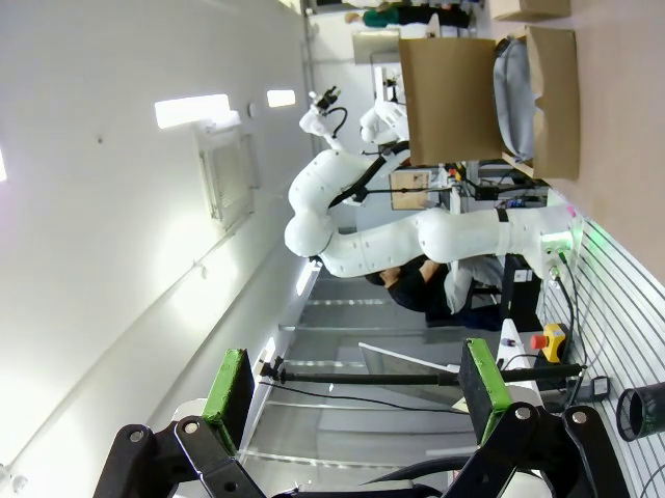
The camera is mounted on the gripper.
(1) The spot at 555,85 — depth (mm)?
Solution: ~457mm
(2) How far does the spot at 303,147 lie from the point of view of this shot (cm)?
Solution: ~528.2cm
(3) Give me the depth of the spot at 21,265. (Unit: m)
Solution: ~1.252m
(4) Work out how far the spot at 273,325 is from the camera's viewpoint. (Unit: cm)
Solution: ~396.5cm
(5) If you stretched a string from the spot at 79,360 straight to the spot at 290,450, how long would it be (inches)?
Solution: ~94.0in
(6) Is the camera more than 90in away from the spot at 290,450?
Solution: yes
